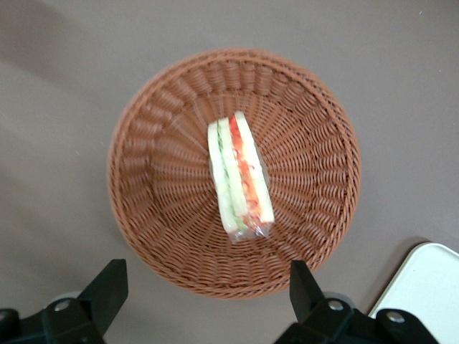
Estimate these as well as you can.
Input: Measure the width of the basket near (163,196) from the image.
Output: 28.9 centimeters.
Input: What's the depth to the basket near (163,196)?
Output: 36.4 centimeters.
